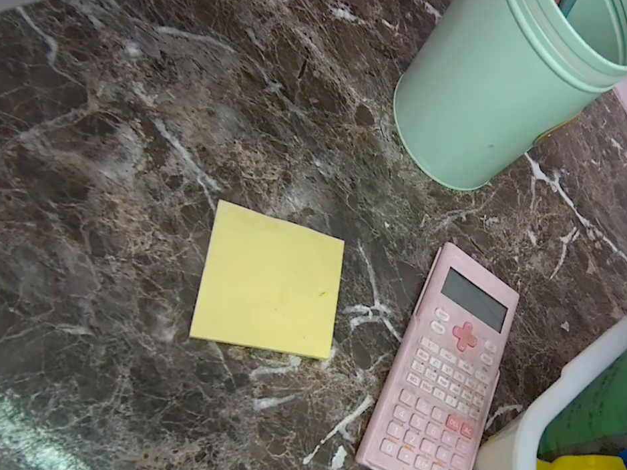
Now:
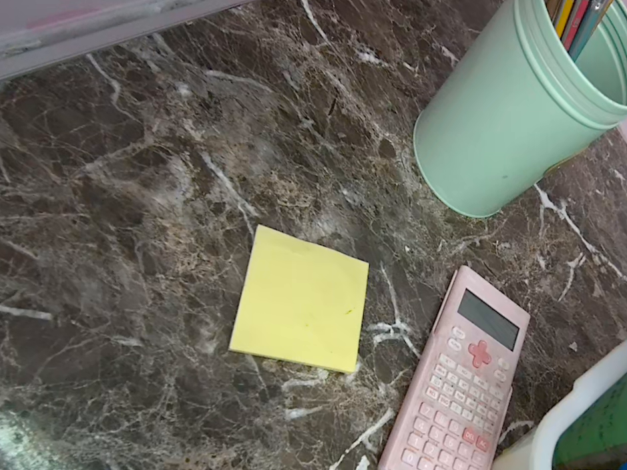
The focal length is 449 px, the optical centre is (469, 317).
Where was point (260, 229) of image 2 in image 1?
[222, 205]
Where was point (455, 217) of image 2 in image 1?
[439, 190]
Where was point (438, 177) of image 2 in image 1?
[420, 146]
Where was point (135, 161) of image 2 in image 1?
[78, 129]
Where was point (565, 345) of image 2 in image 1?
[557, 325]
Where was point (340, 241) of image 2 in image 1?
[312, 217]
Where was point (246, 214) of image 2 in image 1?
[207, 188]
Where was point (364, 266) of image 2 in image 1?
[340, 243]
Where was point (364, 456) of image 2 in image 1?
[341, 446]
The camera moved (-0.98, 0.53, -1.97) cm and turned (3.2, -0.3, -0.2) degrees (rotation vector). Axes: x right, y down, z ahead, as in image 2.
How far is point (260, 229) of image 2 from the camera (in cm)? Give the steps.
Same point in image 1: (222, 205)
Lens distortion: small, but non-square pixels can throw off triangulation
Estimated depth ≈ 28.4 cm
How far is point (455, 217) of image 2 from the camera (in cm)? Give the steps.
Same point in image 1: (439, 190)
Lens distortion: small, but non-square pixels can throw off triangulation
Estimated depth ≈ 38.7 cm
